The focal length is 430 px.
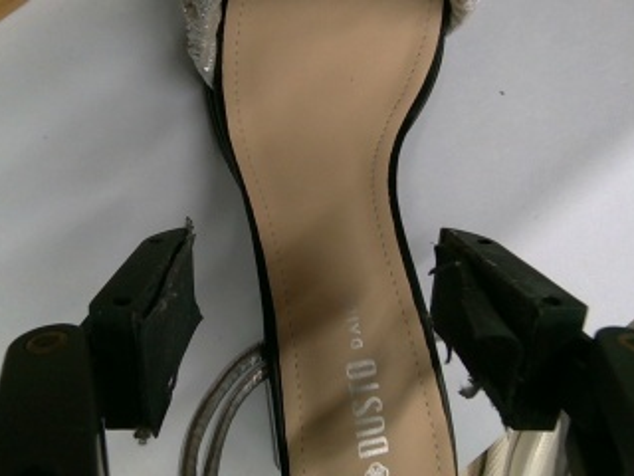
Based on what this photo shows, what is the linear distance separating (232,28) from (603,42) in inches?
6.14

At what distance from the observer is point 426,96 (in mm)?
160

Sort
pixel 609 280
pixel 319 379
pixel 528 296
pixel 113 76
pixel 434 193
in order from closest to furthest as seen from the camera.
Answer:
pixel 528 296
pixel 319 379
pixel 113 76
pixel 434 193
pixel 609 280

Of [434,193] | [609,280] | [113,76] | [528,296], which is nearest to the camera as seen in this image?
[528,296]

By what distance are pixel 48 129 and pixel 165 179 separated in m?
0.044

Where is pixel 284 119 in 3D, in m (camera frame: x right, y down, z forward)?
(-0.011, -0.039, 0.144)

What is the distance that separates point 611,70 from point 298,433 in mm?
193

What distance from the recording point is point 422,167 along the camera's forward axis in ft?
0.578

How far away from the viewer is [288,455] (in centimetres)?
12.5

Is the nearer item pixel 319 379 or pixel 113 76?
pixel 319 379

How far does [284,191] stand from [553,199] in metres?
0.122

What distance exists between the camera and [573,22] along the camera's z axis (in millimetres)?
186

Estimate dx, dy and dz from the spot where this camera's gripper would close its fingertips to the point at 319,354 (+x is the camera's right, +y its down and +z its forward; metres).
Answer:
(0.001, 0.027, 0.015)

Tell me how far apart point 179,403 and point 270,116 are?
4.41 inches

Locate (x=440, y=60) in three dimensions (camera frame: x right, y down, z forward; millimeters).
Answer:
(45, -65, 163)

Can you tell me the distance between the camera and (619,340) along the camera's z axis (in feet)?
0.226

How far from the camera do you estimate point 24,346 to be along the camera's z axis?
0.061m

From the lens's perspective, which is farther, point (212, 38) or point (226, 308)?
point (226, 308)

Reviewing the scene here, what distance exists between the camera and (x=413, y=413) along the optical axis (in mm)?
126

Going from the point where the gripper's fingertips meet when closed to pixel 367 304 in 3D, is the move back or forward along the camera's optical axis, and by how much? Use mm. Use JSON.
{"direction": "forward", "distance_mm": 18}

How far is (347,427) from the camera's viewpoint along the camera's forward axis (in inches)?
4.91

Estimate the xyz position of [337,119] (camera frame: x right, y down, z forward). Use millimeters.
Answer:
(7, -40, 146)

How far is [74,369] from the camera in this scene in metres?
0.058

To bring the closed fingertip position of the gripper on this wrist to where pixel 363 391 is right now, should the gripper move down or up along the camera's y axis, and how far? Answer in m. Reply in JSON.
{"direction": "down", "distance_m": 0.037}

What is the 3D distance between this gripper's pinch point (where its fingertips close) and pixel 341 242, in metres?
0.024

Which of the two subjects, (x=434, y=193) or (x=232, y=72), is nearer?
(x=232, y=72)

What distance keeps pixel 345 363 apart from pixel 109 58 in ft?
0.432
